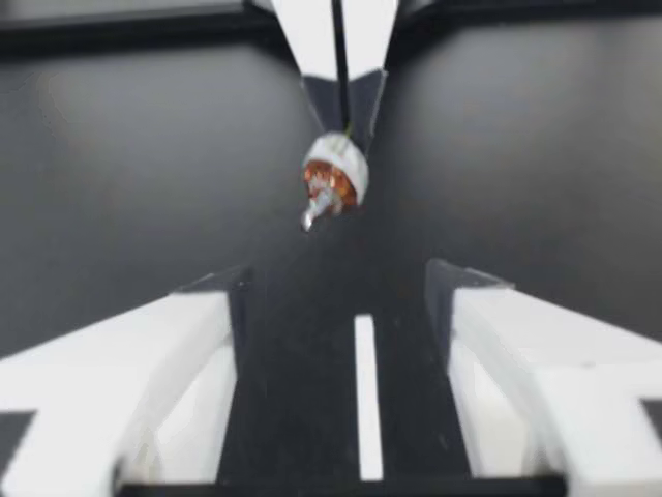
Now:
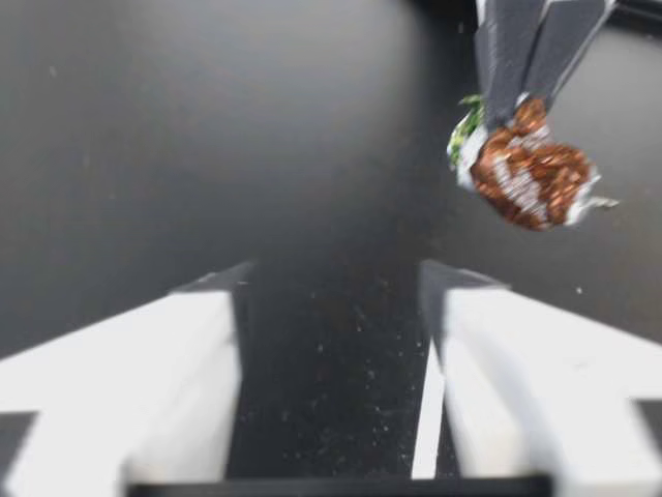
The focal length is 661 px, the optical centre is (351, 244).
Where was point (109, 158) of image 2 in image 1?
[51, 281]
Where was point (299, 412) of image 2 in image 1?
[255, 441]
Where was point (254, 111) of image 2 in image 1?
[167, 201]
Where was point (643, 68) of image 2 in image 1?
[502, 55]
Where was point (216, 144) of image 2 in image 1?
[140, 240]
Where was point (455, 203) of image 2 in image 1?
[356, 224]
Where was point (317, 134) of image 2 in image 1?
[225, 203]
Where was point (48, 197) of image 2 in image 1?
[6, 329]
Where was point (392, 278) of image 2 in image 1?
[313, 304]
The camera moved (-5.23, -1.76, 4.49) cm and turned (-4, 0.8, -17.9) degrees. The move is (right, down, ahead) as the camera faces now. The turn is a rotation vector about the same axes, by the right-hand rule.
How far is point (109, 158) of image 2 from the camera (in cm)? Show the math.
Same point in image 1: (51, 281)
Lens distortion: small
With the camera's turn undone = (51, 281) rotated by (4, -0.8, 17.9) degrees = (49, 139)
Disparity in x = 49 − 109 = -60 px
Pixels from centre = 49 − 351 = -302 px
Depth = (focal length × move right − pixels from centre × move ahead) ÷ disparity = (661 × (-5.23) − (-302) × 4.49) ÷ (-60) = (-3457.03 − (-1355.98)) ÷ (-60) = -2101.05 ÷ (-60) = 35.0 cm
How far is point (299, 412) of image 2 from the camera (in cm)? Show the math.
Same point in image 1: (255, 441)
Lens distortion: small
With the camera's turn undone = (255, 441) rotated by (4, -0.8, 17.9) degrees = (199, 353)
Disparity in x = 199 − 299 = -100 px
Pixels from centre = 199 − 351 = -152 px
Depth = (focal length × move right − pixels from centre × move ahead) ÷ disparity = (661 × (-5.23) − (-152) × 4.49) ÷ (-100) = (-3457.03 − (-682.48)) ÷ (-100) = -2774.55 ÷ (-100) = 27.7 cm
